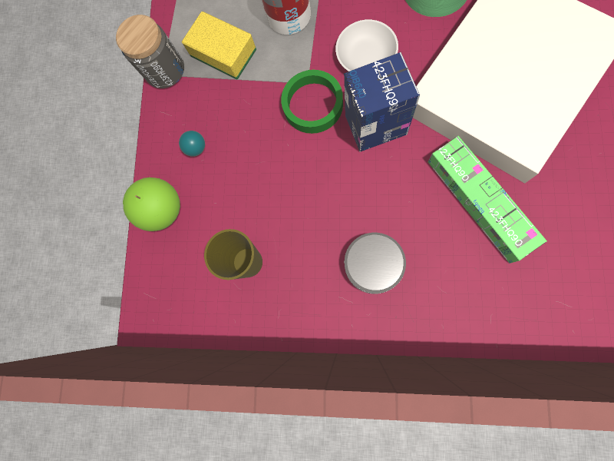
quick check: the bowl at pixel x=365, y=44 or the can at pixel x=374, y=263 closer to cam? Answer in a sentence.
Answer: The can is nearer.
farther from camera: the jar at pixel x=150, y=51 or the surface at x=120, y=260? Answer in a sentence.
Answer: The surface at x=120, y=260, it's more distant.
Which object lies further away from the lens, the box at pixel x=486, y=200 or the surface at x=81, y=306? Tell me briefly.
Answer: The surface at x=81, y=306, I'd say.
